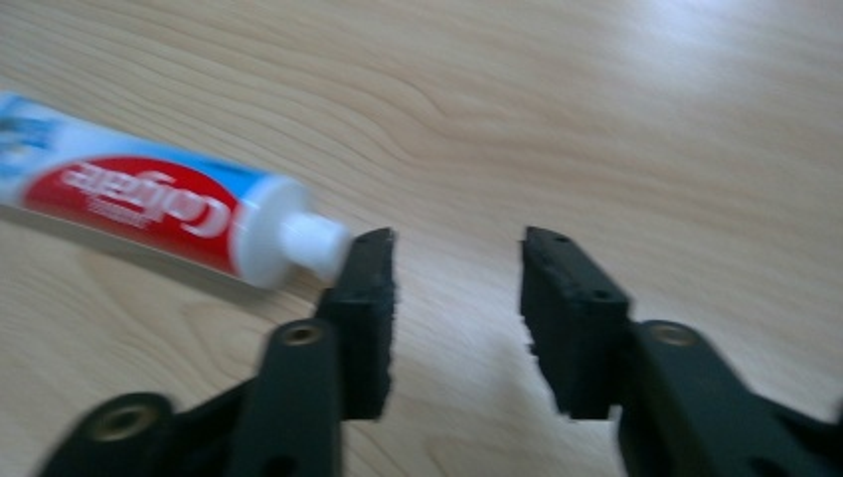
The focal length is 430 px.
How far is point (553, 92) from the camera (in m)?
0.188
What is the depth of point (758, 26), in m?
0.194
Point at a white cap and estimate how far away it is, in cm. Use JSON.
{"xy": [315, 235], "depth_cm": 13.2}
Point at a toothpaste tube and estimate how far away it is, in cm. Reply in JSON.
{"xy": [215, 211], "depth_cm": 13.2}
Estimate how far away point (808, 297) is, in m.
0.138
